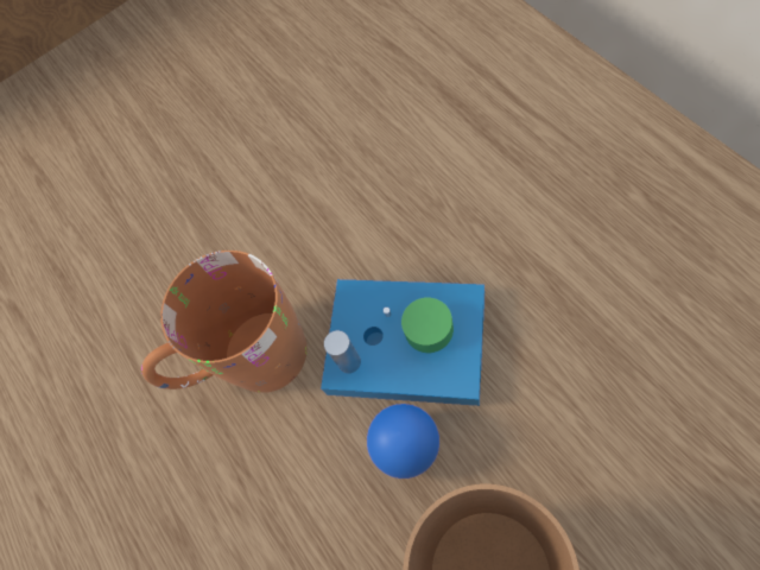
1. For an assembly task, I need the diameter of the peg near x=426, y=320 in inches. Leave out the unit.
1.6
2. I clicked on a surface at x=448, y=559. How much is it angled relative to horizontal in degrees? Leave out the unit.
0
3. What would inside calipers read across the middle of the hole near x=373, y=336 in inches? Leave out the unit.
0.7
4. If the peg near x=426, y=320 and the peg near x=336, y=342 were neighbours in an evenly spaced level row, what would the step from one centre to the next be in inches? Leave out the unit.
2.9
